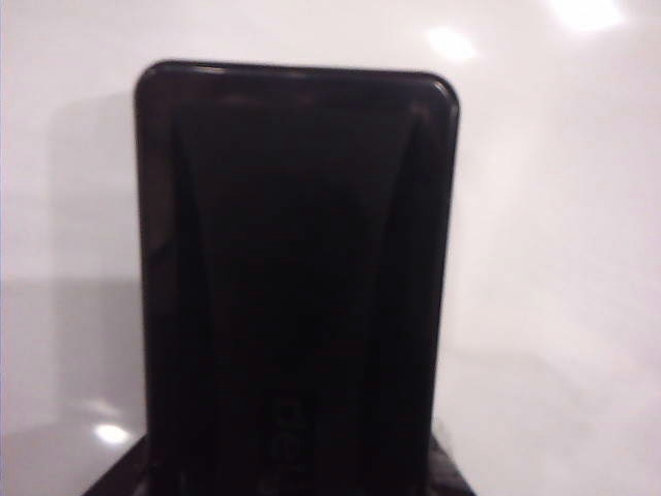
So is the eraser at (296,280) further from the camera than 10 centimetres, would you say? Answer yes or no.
No

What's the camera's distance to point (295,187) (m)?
0.082 metres

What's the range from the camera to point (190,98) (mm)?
77 millimetres

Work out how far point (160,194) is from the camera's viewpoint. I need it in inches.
3.1 inches

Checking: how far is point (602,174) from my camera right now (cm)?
13.1 centimetres

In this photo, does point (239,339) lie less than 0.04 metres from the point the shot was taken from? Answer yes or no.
No

